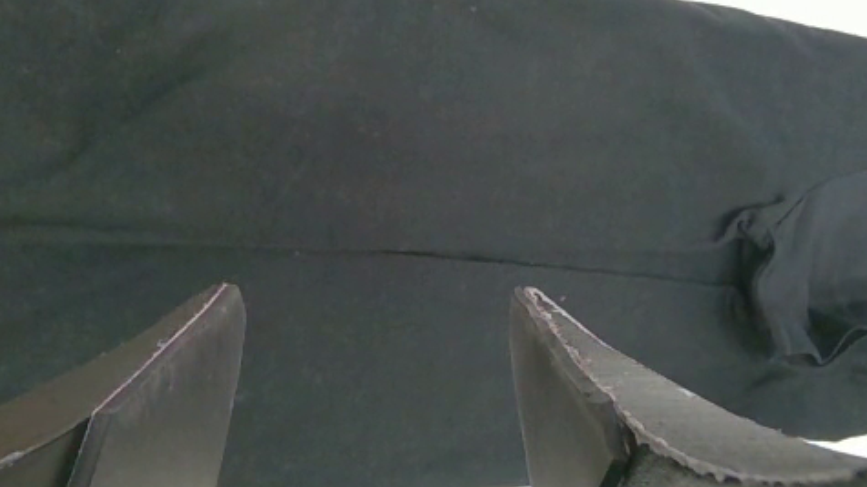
Operator: How far in the gripper's pointing direction does the shirt at (367,103) lie beyond the fingertips? Use a full sentence.
Robot: Depth-wise, along the approach, the shirt at (367,103) lies in front of the fingers by 5.1 inches.
Operator: How far to the left or right of where the gripper is pointing is the shirt at (367,103)? Use a full sentence.
Robot: Centering the tool tip on the shirt at (367,103) calls for a sideways translation of 0.4 inches to the left.
